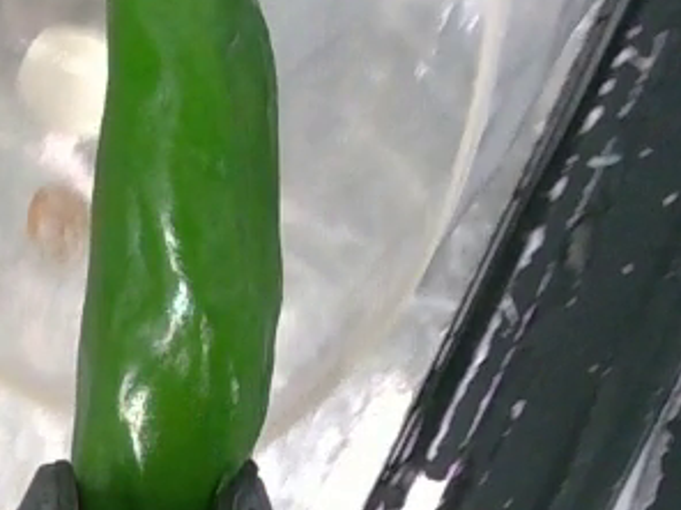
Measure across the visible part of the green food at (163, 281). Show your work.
True size ≈ 2.5 cm
Opposite edges: (89, 282), (280, 281)
Size in the image = √((280 − 89)² + (282 − 281)²) = 191 px
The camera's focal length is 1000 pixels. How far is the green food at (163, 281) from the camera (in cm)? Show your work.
Depth = focal length × true size ÷ size in the image = 1000 × 2.5 ÷ 191 = 13.1 cm
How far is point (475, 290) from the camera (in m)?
0.304
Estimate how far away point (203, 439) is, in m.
0.127
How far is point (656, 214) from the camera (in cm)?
30.0
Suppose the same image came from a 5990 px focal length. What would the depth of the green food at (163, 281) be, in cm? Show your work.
Depth = focal length × true size ÷ size in the image = 5990 × 2.5 ÷ 191 = 78.4 cm
